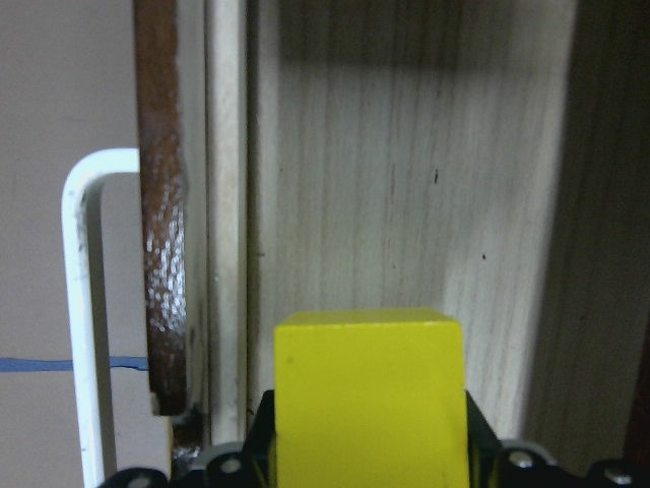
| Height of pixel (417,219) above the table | 126 mm. |
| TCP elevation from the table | 163 mm. |
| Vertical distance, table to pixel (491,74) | 128 mm. |
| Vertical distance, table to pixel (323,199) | 126 mm. |
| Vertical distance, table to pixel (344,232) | 126 mm. |
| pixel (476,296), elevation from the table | 127 mm. |
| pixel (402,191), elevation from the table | 126 mm. |
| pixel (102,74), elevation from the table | 0 mm. |
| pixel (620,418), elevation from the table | 128 mm. |
